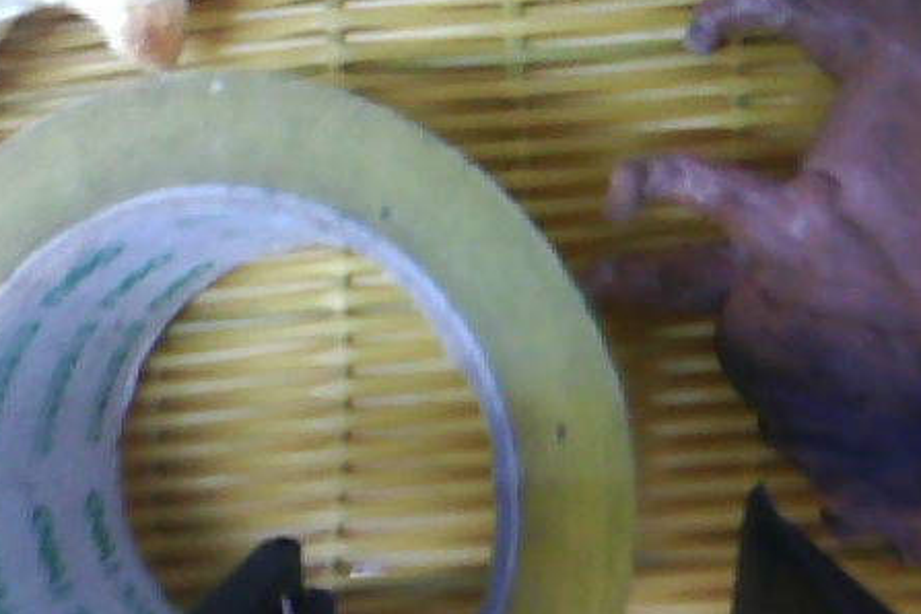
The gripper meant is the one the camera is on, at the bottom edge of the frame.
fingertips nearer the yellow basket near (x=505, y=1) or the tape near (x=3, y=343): the tape
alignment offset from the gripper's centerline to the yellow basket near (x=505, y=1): 0.4 cm to the left, 6.2 cm up
